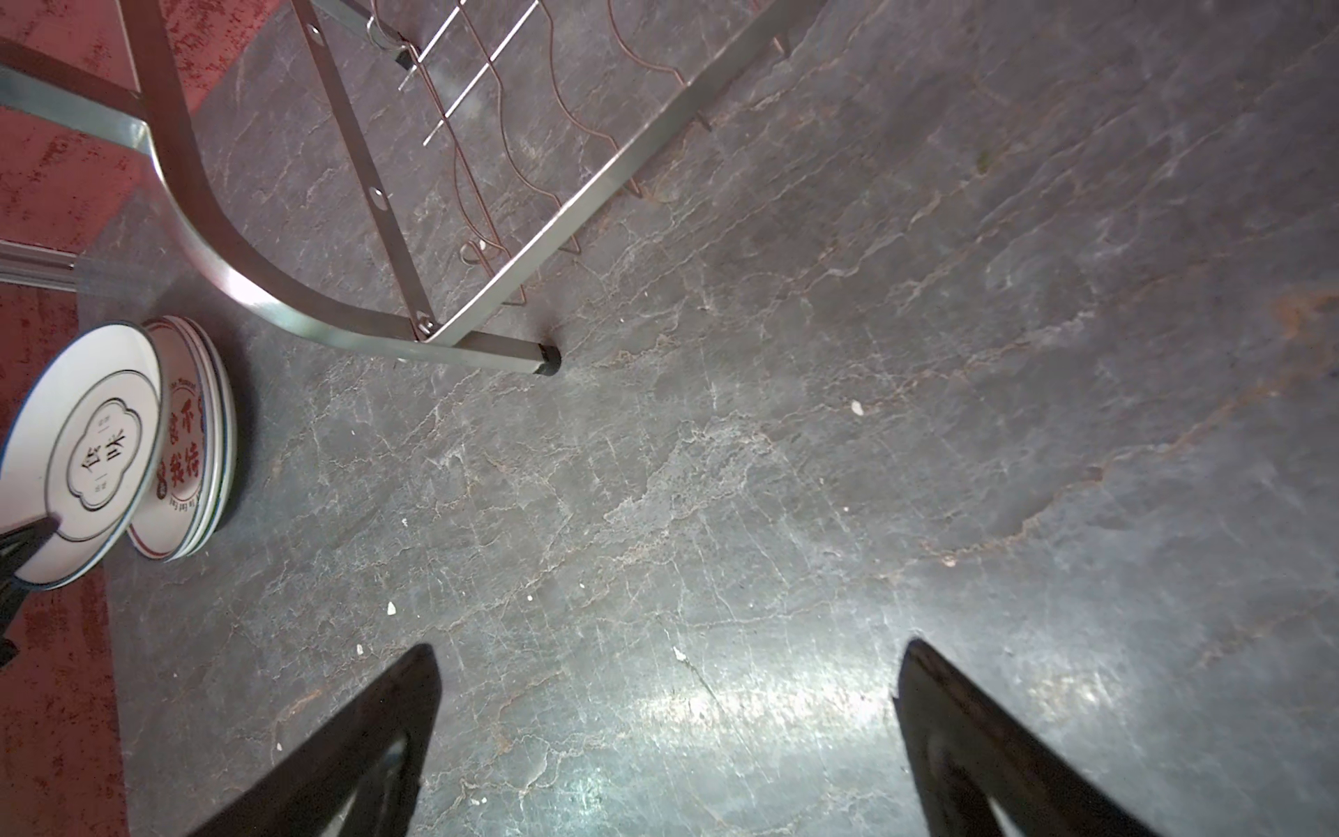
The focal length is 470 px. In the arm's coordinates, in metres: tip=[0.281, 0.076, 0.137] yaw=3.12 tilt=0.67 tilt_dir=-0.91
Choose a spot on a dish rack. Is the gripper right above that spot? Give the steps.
Dish rack: pixel (141, 120)
Spot straight below the gripper: (793, 545)
Error right in the picture ≈ -0.163 m
Error up in the picture ≈ 0.135 m
Picture right, in the arm's axes = (cos(yaw), sin(yaw)) = (cos(3.12), sin(3.12)) = (-1.000, 0.022)
Picture up, in the arm's axes = (-sin(yaw), cos(yaw)) = (-0.022, -1.000)
Move = error right * picture right + error up * picture up = -0.163 * (-1.000, 0.022) + 0.135 * (-0.022, -1.000) = (0.160, -0.139) m
Goal = tip + move = (0.281, 0.076) + (0.160, -0.139) = (0.441, -0.063) m
Distance to move = sqrt(0.160^2 + (-0.139)^2) = 0.212 m
Lined up (within 0.02 m)? 0.212 >= 0.02, so no
